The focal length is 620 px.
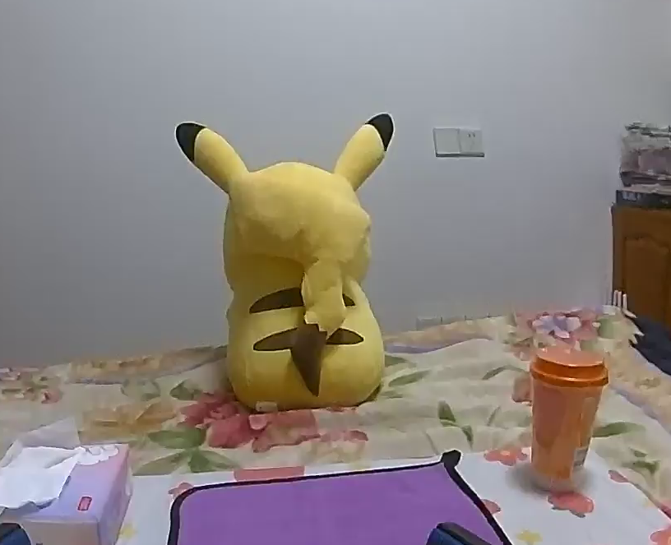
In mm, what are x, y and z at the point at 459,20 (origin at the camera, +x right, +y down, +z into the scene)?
(425, -837, 1873)

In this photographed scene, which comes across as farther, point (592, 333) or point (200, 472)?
point (592, 333)

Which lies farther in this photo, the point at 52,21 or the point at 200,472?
the point at 52,21

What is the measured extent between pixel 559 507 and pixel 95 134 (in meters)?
1.63

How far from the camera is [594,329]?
115.6 cm

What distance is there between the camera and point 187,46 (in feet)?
5.70

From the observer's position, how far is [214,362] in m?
1.03

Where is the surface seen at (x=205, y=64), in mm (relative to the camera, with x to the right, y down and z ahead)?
(-368, -640, 1755)

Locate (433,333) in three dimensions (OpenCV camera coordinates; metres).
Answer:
(0.190, 0.112, 1.167)

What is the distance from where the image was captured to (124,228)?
1769mm

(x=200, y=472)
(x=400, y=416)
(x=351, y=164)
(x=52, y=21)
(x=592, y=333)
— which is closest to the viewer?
(x=200, y=472)

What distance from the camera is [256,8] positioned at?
1.76m

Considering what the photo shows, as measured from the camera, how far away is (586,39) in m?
1.94

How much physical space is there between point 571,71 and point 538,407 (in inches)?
68.04

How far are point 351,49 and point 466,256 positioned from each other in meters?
0.75

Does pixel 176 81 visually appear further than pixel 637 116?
No

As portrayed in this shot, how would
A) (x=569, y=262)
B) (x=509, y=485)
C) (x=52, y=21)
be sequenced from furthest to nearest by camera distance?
(x=569, y=262) > (x=52, y=21) > (x=509, y=485)

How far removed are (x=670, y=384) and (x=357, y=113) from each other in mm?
1250

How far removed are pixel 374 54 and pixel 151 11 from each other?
687 millimetres

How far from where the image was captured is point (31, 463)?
482mm

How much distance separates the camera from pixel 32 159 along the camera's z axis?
168.4 cm

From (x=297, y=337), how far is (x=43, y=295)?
1255 millimetres

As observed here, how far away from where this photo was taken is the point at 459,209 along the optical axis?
6.400 ft
